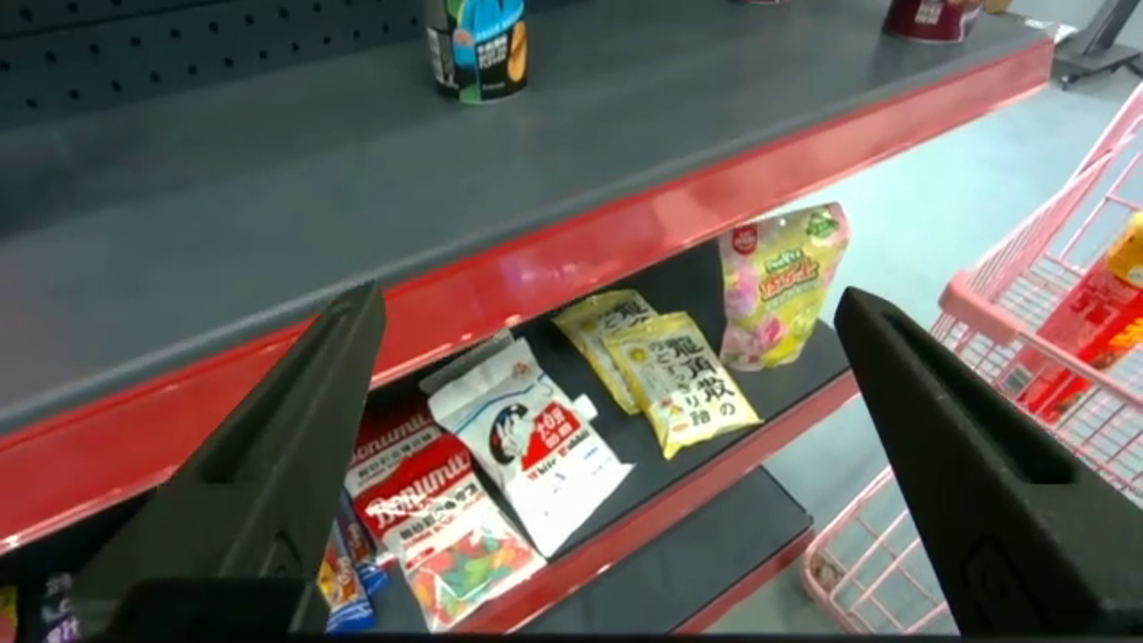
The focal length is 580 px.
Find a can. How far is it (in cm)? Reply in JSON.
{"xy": [461, 68], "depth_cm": 38.6}
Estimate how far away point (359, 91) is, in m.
0.421
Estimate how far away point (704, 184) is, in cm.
33.4
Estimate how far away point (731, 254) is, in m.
0.671
